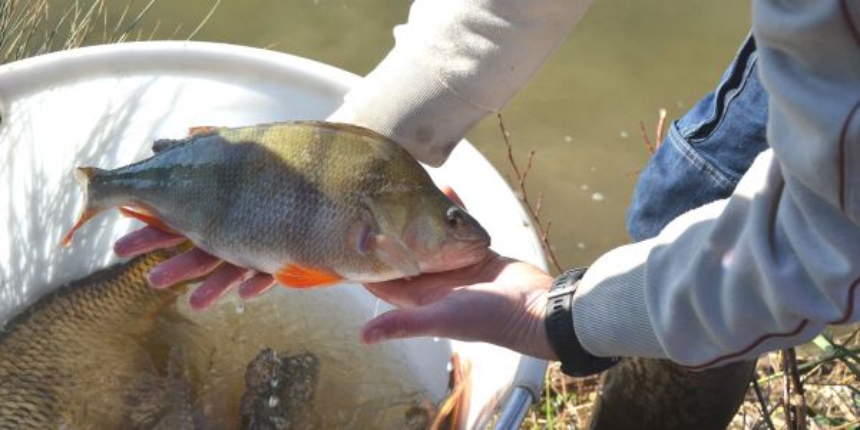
The actual length of the wristwatch at (566, 331) is close to 69 mm.
The estimated distance from the white sleeve cuff at (615, 307) to the wristwatch at (566, 331) is 46 mm.
